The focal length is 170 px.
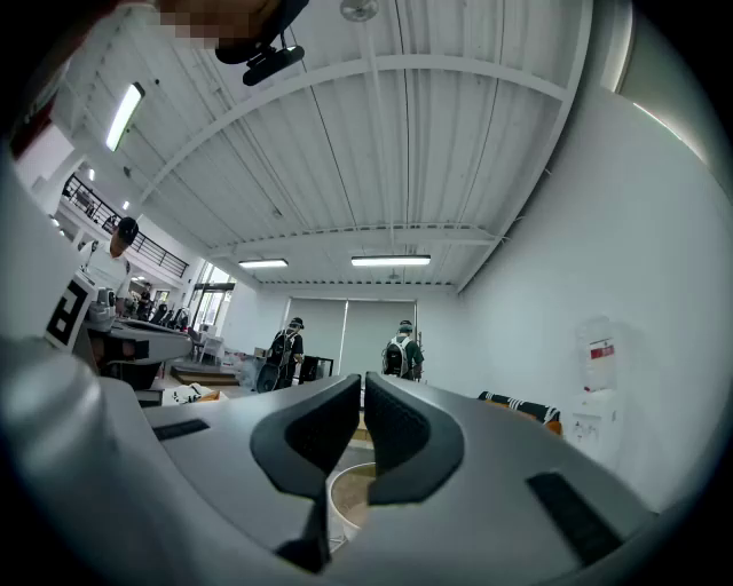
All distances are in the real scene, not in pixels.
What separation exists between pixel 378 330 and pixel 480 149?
12.391 ft

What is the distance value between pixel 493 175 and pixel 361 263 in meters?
2.055

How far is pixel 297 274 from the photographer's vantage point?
4135 millimetres

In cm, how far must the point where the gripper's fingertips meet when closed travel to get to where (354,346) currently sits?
415.3

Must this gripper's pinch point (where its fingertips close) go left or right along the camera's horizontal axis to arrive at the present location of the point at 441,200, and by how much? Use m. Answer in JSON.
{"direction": "right", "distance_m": 0.943}

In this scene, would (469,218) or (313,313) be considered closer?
(469,218)

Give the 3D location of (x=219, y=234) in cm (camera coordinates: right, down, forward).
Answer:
(-282.8, -110.6, 270.6)

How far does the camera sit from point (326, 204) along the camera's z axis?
2.092 metres

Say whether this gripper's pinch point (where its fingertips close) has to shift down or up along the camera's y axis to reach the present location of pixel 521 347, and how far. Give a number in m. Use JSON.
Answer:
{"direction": "down", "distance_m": 0.623}

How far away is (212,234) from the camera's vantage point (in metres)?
2.702

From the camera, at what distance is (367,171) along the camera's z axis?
64.05 inches

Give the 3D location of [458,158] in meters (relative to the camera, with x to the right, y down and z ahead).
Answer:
(0.932, -1.306, 1.336)

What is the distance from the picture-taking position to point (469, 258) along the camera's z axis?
2.837 metres

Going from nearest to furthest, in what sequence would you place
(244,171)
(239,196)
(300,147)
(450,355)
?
(300,147), (244,171), (239,196), (450,355)

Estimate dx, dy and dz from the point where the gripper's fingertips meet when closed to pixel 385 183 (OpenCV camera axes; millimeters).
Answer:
(241, -1236, 1620)

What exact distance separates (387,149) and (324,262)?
2513 mm

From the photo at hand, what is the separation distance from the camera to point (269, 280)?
470.0 centimetres

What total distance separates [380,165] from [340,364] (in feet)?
12.986

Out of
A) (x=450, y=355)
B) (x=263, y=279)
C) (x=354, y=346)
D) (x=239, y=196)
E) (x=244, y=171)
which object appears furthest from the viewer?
(x=263, y=279)

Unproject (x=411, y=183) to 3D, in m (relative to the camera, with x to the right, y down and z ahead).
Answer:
(0.528, -1.191, 1.709)

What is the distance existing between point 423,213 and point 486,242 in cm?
98.1

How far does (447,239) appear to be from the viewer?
2.180 meters

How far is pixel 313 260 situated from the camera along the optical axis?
346.6 cm

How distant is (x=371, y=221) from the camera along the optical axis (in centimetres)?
231.6

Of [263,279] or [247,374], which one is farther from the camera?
[263,279]

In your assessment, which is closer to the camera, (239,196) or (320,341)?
(239,196)

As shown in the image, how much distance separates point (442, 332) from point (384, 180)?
3225 mm
